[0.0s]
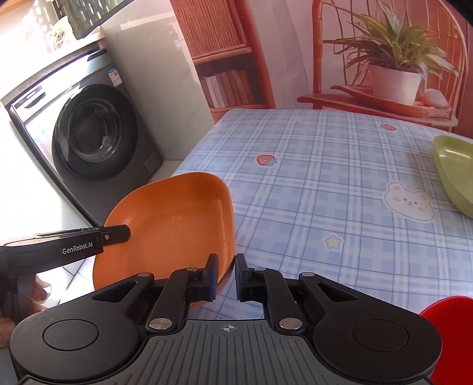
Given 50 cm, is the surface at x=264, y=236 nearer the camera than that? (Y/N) Y
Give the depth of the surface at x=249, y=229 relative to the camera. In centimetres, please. 22.1 cm
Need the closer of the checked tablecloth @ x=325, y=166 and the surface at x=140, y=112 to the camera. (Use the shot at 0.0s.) the checked tablecloth @ x=325, y=166
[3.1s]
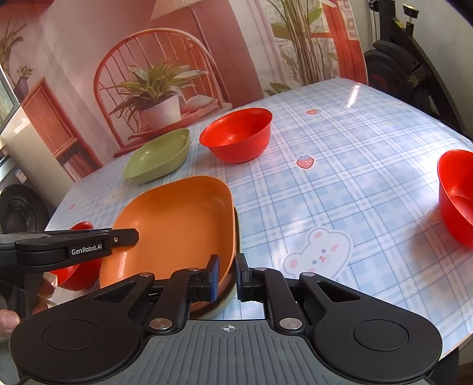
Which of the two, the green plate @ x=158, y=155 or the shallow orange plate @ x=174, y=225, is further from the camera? the green plate
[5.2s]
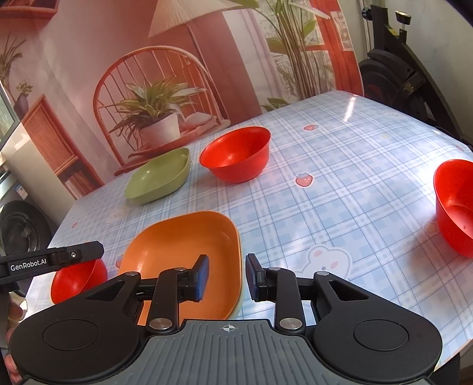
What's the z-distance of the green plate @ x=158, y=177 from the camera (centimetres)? 47.7 cm
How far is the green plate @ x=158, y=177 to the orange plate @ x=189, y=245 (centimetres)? 26.2 cm
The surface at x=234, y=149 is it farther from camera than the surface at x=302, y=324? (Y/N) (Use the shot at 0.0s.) Y
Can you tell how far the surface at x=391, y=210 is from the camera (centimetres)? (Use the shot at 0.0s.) 18.4 cm
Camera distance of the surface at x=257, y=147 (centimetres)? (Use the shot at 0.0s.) 32.0 cm
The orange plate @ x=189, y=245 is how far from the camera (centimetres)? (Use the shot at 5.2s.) 26.6 cm
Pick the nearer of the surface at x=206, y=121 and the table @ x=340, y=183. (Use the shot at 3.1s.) the table @ x=340, y=183
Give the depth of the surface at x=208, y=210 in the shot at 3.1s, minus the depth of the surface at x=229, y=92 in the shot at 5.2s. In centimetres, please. -43.1 cm
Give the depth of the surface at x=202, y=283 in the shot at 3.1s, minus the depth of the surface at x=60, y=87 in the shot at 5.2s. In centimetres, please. -43.3 cm
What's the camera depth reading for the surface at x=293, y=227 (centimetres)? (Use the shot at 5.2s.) 24.3 cm
